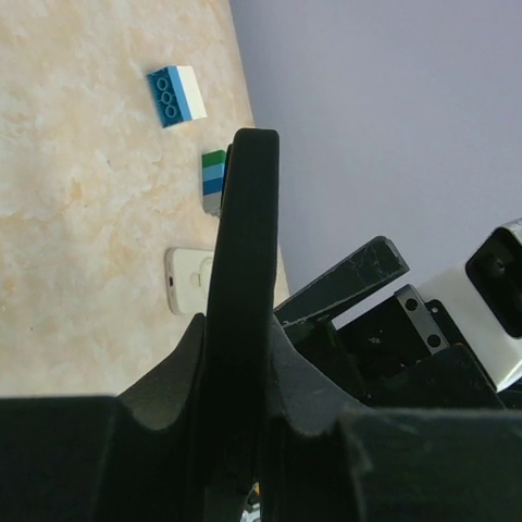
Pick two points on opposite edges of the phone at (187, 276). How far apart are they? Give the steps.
True span ≈ 7.8 cm
Edge pixels: (184, 314), (190, 249)
Span in pixels = √((190 - 184)² + (314 - 249)²) = 65 px
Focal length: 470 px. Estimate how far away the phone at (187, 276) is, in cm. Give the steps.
Distance from the camera = focal length × true span / span in pixels = 470 × 7.8 / 65 = 56.4 cm
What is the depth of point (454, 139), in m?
0.716
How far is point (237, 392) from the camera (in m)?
0.094
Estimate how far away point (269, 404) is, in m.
0.090
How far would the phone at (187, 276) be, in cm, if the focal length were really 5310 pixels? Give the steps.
Distance from the camera = focal length × true span / span in pixels = 5310 × 7.8 / 65 = 637.2 cm
